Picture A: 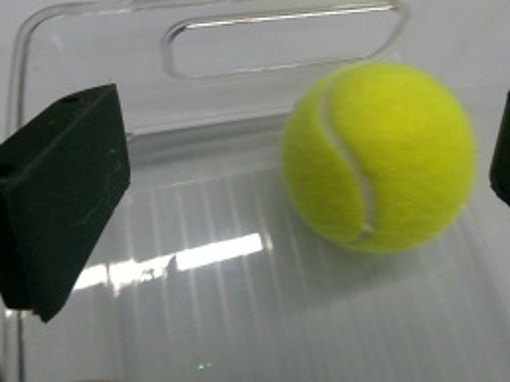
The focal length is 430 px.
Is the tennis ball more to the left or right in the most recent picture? right
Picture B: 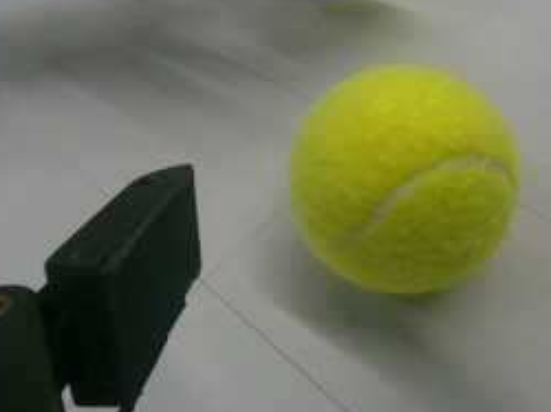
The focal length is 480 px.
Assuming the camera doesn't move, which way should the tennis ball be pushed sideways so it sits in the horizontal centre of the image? left
